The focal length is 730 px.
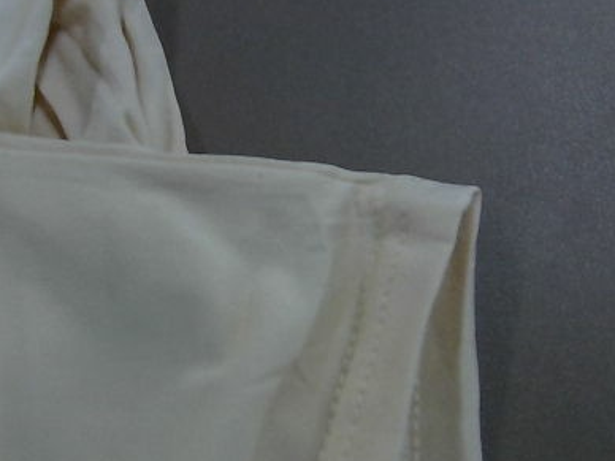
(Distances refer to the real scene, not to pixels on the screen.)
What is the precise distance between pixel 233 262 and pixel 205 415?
0.115ft

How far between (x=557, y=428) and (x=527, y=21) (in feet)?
0.344

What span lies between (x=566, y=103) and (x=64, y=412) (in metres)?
0.145

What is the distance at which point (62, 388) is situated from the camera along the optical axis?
6.52 inches

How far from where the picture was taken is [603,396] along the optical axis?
0.565 ft

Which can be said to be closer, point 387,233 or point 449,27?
point 387,233

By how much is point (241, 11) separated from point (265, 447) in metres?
0.114

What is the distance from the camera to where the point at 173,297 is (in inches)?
6.50

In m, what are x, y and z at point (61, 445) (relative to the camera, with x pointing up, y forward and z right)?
(-0.049, 0.163, -0.056)

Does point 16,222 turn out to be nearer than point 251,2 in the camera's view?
Yes

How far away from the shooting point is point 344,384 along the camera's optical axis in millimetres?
166

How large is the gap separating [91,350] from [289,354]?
46 millimetres

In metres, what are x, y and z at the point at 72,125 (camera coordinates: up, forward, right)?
(0.026, 0.184, -0.059)

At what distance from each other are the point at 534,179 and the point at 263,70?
0.247 feet

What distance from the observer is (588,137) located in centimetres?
18.9

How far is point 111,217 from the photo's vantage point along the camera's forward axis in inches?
6.64

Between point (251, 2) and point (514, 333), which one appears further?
point (251, 2)

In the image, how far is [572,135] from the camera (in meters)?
0.189

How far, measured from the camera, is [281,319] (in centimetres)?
16.4

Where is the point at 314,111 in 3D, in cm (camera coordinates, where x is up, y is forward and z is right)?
(3.1, 19.2, 0.2)

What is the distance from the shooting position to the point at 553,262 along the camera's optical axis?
0.181 metres
